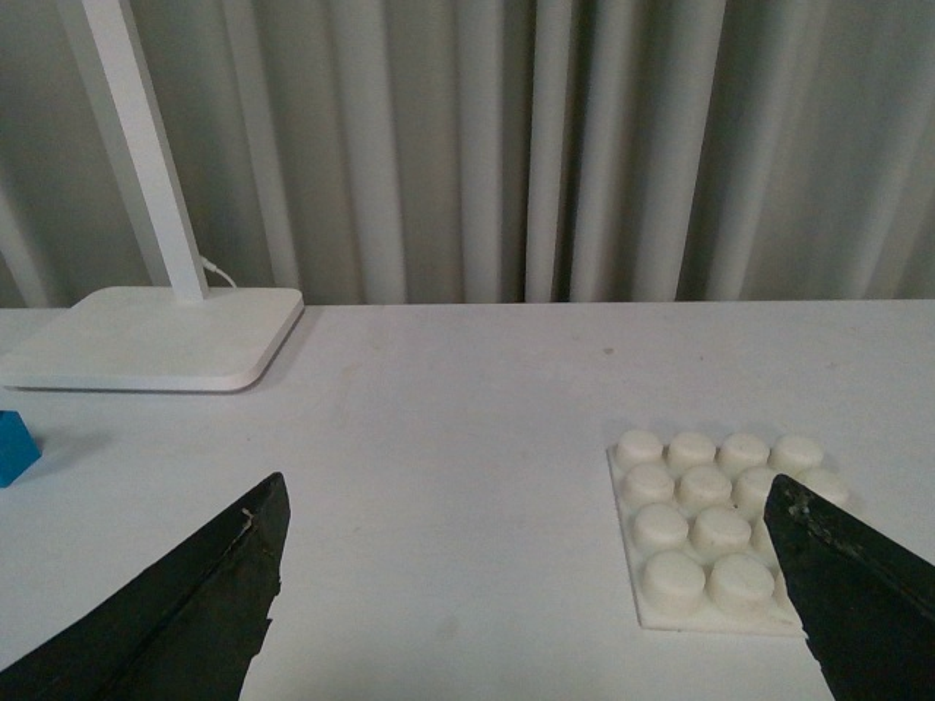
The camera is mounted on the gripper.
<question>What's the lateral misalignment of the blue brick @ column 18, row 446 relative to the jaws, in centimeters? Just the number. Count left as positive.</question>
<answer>+29.0</answer>
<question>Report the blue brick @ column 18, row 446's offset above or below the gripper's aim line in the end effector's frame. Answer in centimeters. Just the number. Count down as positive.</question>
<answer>+15.9</answer>
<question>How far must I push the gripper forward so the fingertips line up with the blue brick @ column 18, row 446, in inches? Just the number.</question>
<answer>8.2</answer>
